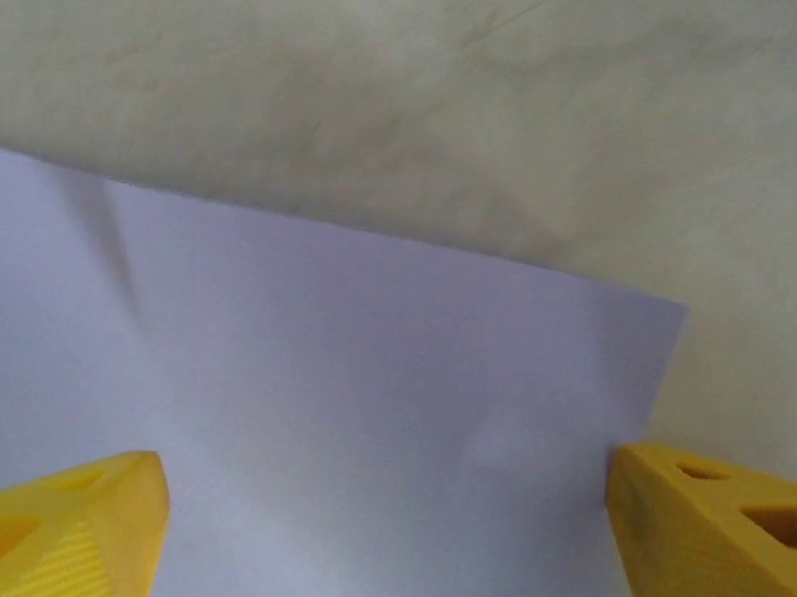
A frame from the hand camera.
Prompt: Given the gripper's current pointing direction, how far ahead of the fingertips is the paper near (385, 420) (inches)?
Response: 0.5 inches

